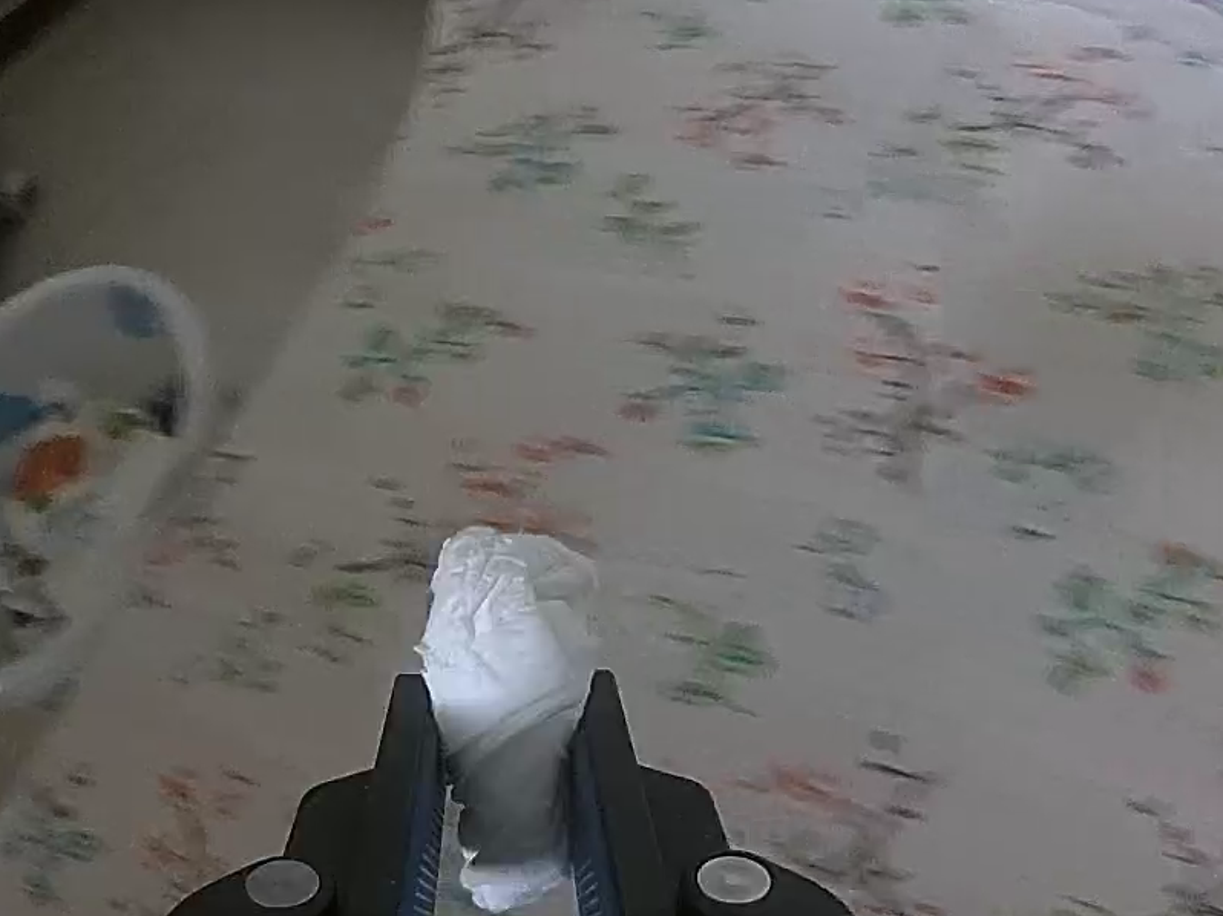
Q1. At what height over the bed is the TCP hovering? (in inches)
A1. about 2.8 in

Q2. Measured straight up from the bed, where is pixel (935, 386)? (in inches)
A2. about 0.0 in

